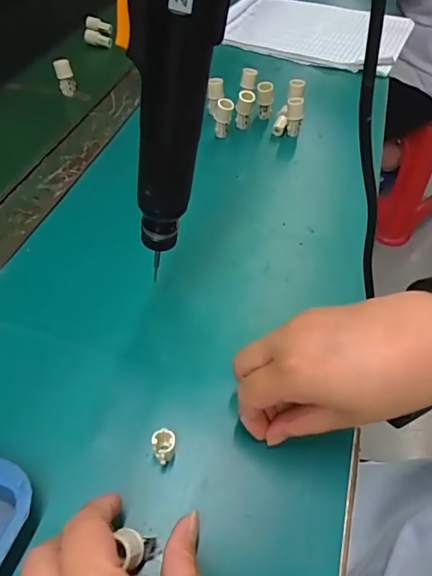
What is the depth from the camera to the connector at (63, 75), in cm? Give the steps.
Edges: (59, 58), (71, 97)
Actual span across the line of sight ≈ 5.3 cm
Span in pixels = √((71 − 59)² + (97 − 58)²) = 41 px
Focal length ≈ 430 px
Depth = focal length × actual span ÷ span in pixels = 430 × 5.3 ÷ 41 = 55.6 cm
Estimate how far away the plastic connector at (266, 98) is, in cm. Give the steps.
Edges: (264, 80), (264, 120)
Actual span across the line of sight ≈ 4.8 cm
Span in pixels = 120 − 80 = 40 px
Depth = focal length × actual span ÷ span in pixels = 430 × 4.8 ÷ 40 = 51.6 cm
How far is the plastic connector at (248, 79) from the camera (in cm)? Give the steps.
Edges: (250, 68), (247, 90)
Actual span across the line of sight ≈ 2.8 cm
Span in pixels = √((250 − 247)² + (90 − 68)²) = 22 px
Depth = focal length × actual span ÷ span in pixels = 430 × 2.8 ÷ 22 = 54.7 cm
